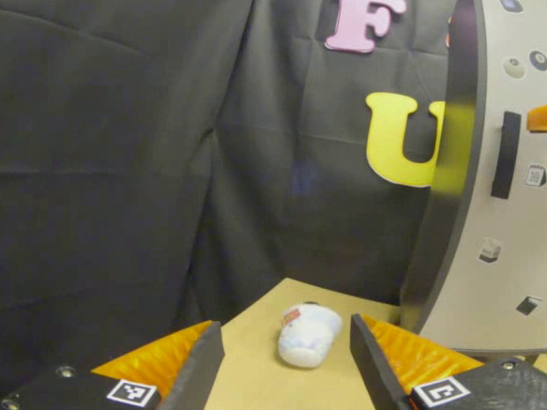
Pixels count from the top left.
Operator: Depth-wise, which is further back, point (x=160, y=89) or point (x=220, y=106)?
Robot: Point (x=220, y=106).
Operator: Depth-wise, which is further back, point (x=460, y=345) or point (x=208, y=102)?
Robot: Point (x=208, y=102).
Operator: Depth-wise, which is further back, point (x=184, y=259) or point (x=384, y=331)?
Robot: Point (x=184, y=259).
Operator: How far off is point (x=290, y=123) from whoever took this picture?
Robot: 1.011 metres.
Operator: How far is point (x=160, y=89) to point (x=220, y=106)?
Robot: 0.320 metres.
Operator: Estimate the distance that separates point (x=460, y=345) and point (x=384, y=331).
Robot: 0.466 metres.
